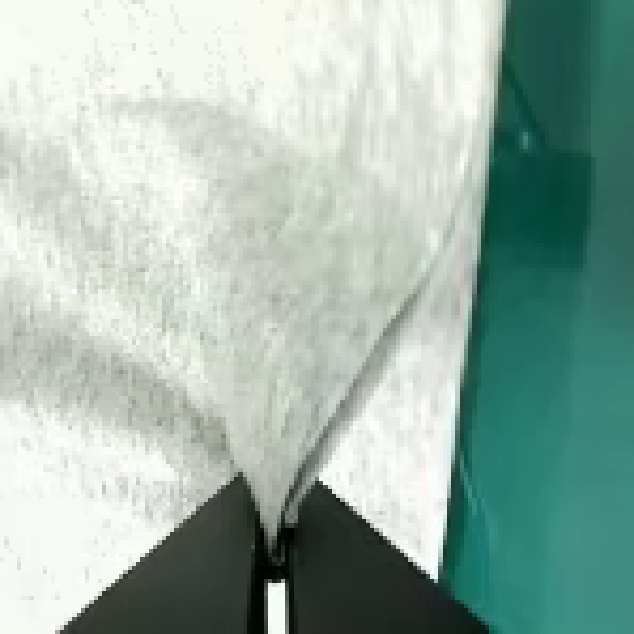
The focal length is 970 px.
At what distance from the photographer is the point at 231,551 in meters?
0.128

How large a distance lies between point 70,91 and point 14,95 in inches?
0.52

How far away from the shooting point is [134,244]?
0.755 ft

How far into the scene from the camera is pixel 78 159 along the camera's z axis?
226 millimetres

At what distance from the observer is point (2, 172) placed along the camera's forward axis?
0.227 m

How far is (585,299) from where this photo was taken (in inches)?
9.54

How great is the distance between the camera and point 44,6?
0.718 feet

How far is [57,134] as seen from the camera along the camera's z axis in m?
0.225

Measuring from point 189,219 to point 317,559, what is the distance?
11.7 cm

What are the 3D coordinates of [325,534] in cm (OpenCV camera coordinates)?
(0.1, 3.1, 13.8)

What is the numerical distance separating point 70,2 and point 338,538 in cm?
14.4

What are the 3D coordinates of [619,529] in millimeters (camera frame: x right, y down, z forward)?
(77, 55, 258)

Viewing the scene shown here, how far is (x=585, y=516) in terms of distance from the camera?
0.258 m

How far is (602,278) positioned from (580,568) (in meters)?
0.078

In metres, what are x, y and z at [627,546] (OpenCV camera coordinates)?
(0.080, 0.059, 0.259)

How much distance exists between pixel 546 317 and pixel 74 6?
5.25 inches

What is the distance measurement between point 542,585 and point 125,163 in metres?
0.154

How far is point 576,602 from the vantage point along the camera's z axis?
0.264 meters
